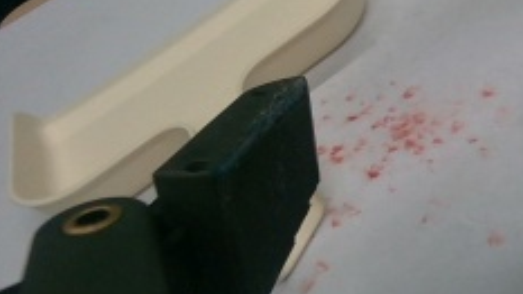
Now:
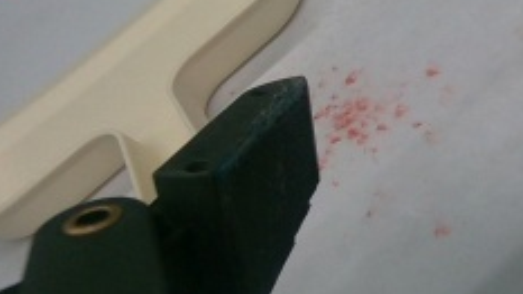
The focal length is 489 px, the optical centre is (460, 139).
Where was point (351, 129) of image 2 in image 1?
[408, 140]
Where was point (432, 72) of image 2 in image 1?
[487, 93]
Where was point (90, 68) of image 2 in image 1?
[154, 66]
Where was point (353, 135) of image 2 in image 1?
[410, 146]
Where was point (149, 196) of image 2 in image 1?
hidden
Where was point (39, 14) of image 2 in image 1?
[104, 13]
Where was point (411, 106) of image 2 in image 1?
[467, 123]
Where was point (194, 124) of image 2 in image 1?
hidden
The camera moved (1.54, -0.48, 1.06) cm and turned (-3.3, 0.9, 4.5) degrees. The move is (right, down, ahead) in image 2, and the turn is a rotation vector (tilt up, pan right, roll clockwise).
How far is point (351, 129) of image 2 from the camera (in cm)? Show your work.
Match in image 1: (408, 140)
Lens distortion: small
Corrected for the turn = (408, 140) rotated by (3.3, -0.9, -4.5) degrees = (399, 116)
Shift in x = 399 - 351 = 48 px
Pixels from centre = 399 - 460 = -61 px
Depth = (focal length * move right - pixels from centre * move ahead) / shift = (489 * 1.54 - (-61) * 1.06) / 48 = (753.06 - (-64.66)) / 48 = 817.72 / 48 = 17.0 cm
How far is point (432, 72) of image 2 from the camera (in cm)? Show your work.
Match in image 1: (487, 93)
Lens distortion: small
Corrected for the turn = (487, 93) rotated by (3.3, -0.9, -4.5) degrees = (475, 63)
Shift in x = 475 - 432 = 43 px
Pixels from centre = 475 - 460 = 15 px
Depth = (focal length * move right - pixels from centre * move ahead) / shift = (489 * 1.54 - 15 * 1.06) / 43 = (753.06 - 15.9) / 43 = 737.16 / 43 = 17.1 cm
